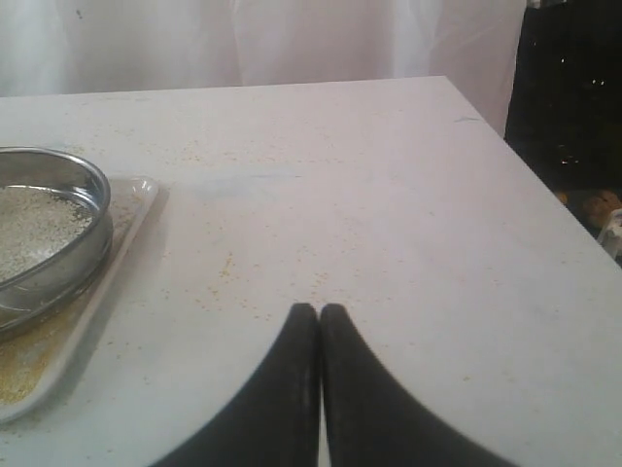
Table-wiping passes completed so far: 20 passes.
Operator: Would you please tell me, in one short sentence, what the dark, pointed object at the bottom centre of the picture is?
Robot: It appears to be the black jaws of the gripper.
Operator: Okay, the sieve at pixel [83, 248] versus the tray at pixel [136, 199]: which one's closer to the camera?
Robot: the sieve
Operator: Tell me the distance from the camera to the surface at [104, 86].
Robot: 0.738 m
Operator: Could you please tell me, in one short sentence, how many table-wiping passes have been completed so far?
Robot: So far, 20 passes have been completed.
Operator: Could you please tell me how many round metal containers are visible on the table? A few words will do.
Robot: Just one, thank you.
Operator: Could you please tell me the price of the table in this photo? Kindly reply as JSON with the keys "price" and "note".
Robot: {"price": null, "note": "Sorry, the price of the table can't be told from the photo."}
